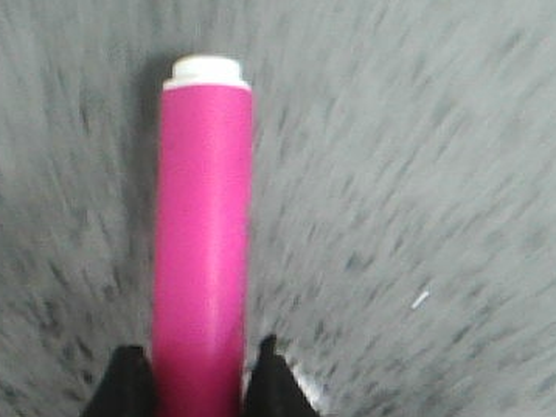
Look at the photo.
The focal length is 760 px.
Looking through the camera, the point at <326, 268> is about 6.1 in away.
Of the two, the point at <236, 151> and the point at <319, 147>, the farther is the point at <319, 147>.
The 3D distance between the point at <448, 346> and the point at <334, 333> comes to 0.9 in.
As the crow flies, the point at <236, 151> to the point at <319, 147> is 1.8 in.
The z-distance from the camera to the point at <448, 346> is 6.2 in.
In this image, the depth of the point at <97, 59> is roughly 5.8 in.
